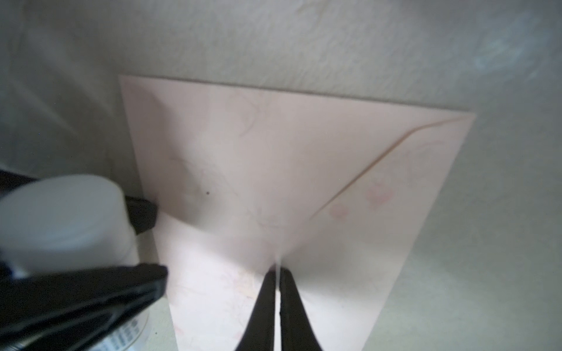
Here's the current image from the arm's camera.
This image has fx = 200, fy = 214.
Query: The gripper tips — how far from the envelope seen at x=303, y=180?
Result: approx. 0.056 meters
